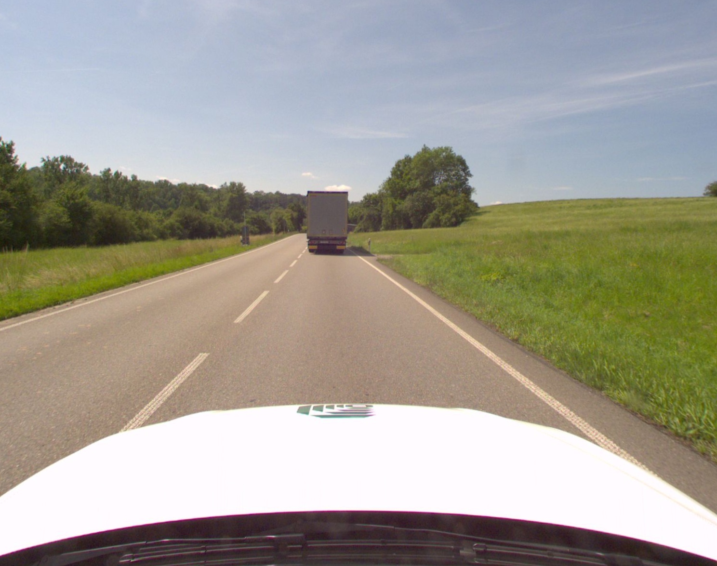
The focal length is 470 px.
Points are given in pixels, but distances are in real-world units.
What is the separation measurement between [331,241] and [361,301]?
72.5ft

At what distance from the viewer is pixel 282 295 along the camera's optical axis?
11076 millimetres

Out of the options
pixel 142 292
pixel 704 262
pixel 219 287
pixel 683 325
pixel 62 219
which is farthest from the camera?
pixel 62 219

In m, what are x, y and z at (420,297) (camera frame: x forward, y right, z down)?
(10.98, 1.37, 0.29)

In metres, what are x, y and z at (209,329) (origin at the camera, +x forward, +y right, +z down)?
(7.29, -2.35, 0.70)

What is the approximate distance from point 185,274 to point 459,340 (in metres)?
11.8

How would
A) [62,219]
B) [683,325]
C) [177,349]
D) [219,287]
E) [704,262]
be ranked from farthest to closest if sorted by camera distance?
[62,219], [704,262], [219,287], [683,325], [177,349]

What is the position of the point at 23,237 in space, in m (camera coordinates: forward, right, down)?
(41.80, -31.60, -4.22)

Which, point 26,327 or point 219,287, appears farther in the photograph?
point 219,287

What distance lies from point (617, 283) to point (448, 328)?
5967 mm

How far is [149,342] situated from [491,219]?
79.3 m

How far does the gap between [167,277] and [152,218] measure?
67.1 meters

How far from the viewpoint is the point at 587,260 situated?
50.2ft

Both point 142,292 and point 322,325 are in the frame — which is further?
point 142,292

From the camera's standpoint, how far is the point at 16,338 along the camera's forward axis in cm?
650

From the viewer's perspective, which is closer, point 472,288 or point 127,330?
point 127,330

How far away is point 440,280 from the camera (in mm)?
13920

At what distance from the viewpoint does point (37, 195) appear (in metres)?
44.4

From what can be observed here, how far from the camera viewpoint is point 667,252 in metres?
16.1

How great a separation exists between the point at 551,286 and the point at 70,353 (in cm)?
1052

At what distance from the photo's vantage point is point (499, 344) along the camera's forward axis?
21.1 feet

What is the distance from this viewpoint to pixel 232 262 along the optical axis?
21.8 m

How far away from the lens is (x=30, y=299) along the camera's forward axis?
30.0 feet
